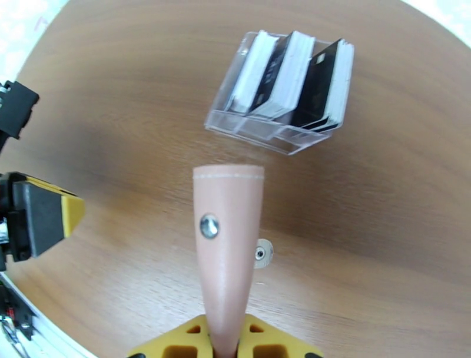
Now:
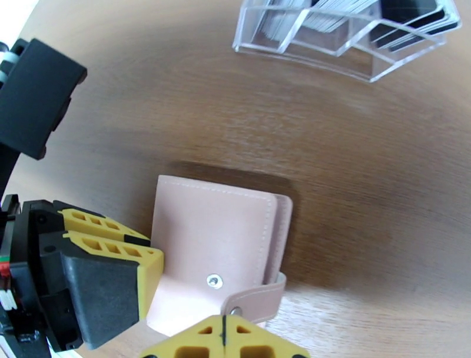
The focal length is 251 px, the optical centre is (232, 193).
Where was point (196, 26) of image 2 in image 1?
[182, 104]
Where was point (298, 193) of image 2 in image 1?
hidden
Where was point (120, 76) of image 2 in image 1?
[127, 130]
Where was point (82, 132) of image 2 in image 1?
[95, 166]
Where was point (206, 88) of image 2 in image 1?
[185, 152]
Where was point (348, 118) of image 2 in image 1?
[270, 178]
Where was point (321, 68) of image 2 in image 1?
[258, 145]
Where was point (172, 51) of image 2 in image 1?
[165, 120]
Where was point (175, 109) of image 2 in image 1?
[164, 163]
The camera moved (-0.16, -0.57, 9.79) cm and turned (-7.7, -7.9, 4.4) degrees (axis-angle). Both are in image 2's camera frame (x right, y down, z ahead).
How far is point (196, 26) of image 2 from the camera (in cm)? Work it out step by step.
Same point in image 1: (182, 104)
Lens distortion: too large to triangulate
Estimated depth ≈ 15.1 cm
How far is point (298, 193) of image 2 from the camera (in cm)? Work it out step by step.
Same point in image 1: hidden, so can't triangulate
Estimated depth ≈ 13.6 cm
